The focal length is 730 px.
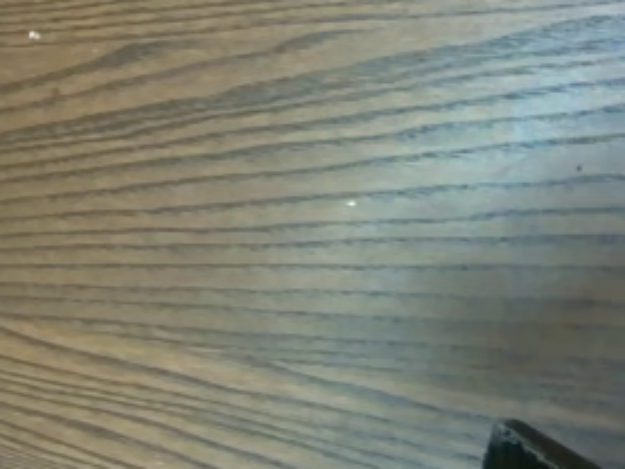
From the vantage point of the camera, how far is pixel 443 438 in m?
0.257

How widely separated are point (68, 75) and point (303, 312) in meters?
0.138

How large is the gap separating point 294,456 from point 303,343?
0.136 ft

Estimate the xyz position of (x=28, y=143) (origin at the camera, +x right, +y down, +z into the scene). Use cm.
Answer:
(-12.3, -3.9, 30.1)

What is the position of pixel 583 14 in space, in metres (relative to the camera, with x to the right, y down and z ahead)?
(0.081, -0.067, 0.237)

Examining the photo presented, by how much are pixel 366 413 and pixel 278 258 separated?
6.1 cm

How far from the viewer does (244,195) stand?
10.75 inches

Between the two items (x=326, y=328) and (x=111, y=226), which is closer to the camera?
(x=326, y=328)

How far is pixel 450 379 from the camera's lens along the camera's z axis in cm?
25.6

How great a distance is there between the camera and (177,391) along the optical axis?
286 mm

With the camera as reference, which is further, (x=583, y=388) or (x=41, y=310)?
(x=41, y=310)

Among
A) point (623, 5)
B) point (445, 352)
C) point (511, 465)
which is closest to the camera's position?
point (511, 465)

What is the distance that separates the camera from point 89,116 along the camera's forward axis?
0.956 ft

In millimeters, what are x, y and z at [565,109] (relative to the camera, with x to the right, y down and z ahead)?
(76, -39, 241)

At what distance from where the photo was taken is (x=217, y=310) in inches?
10.98

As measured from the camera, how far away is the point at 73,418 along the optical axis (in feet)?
0.989

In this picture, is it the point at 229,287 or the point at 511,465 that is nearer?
the point at 511,465

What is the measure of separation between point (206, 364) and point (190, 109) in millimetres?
98

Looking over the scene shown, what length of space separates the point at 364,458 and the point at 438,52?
0.140 meters

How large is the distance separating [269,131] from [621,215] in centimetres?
11.5

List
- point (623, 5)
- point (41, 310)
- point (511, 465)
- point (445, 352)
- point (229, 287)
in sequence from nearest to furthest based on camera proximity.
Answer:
point (511, 465), point (623, 5), point (445, 352), point (229, 287), point (41, 310)

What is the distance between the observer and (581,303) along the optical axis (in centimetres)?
24.3

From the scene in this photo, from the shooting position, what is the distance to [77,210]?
295mm
